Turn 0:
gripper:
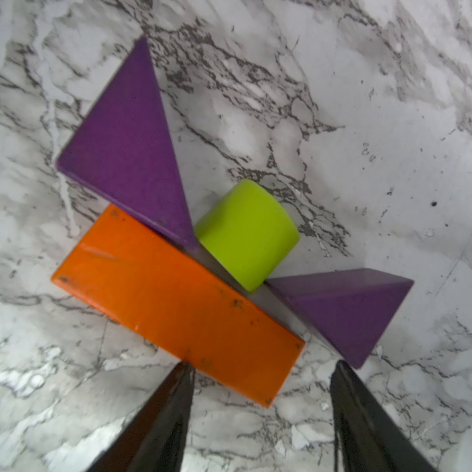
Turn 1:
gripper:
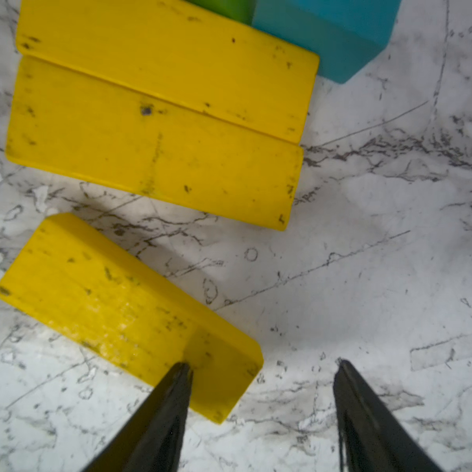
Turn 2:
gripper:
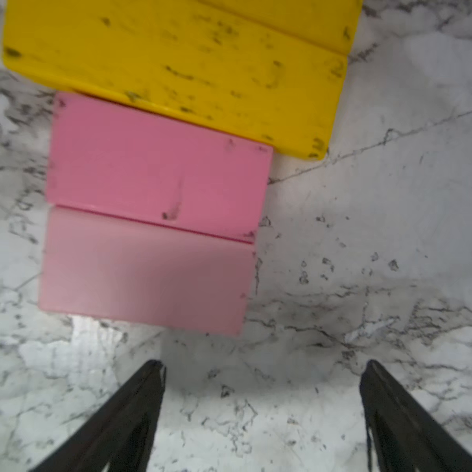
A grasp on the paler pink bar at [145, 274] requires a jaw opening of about 2.9 centimeters.
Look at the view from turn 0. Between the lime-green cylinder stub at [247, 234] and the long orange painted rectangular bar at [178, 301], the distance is 3.2 centimeters.
